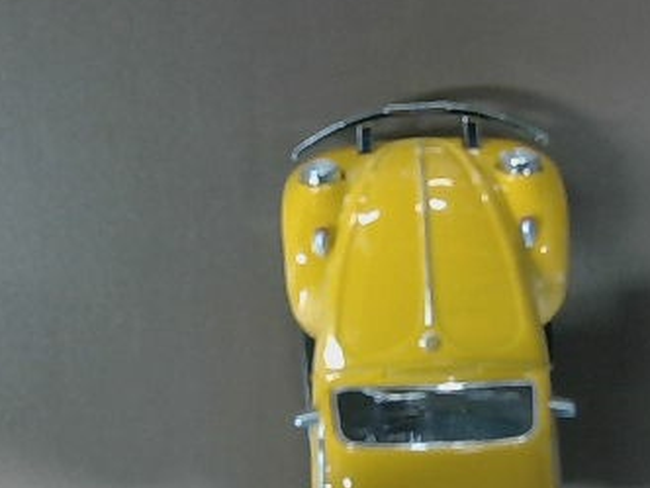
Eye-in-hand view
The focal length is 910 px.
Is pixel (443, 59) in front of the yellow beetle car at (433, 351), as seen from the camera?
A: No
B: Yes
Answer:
A
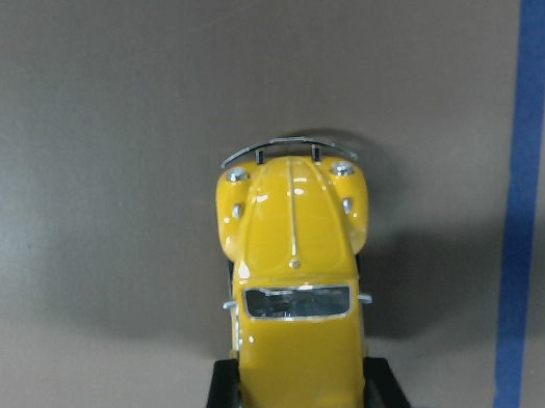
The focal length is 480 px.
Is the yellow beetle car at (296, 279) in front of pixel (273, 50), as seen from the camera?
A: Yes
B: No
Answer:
A
